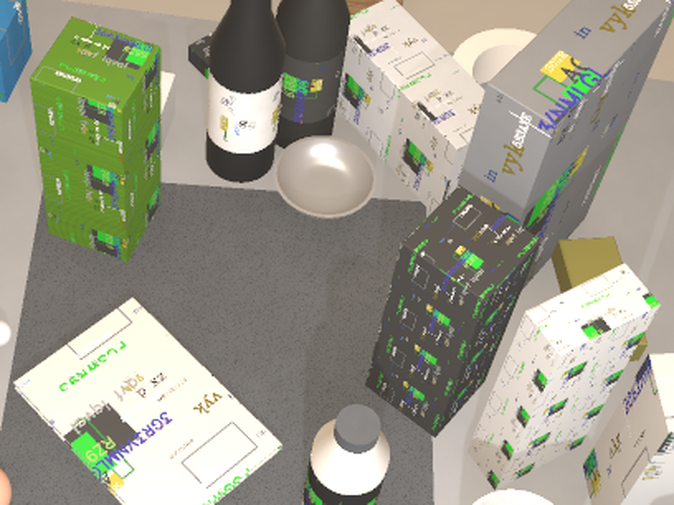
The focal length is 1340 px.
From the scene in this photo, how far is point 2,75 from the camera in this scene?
1.145 m

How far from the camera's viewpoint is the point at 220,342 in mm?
1058

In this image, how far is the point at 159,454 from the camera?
98.7cm

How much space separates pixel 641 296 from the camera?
0.879 m

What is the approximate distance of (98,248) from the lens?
42.91 inches

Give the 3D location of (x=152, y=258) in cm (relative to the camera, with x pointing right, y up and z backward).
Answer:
(-15.2, -0.5, -109.7)

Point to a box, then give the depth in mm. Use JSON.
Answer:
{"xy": [448, 309], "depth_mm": 905}

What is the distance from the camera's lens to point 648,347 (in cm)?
110.0

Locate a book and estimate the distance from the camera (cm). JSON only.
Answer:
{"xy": [147, 420], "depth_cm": 100.2}

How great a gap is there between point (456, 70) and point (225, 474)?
15.33 inches

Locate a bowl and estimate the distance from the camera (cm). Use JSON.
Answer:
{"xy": [324, 177], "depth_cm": 115.9}

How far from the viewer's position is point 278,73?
1060 millimetres

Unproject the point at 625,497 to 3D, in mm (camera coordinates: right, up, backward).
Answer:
(199, -170, -940)

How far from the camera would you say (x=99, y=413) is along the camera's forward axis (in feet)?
3.283
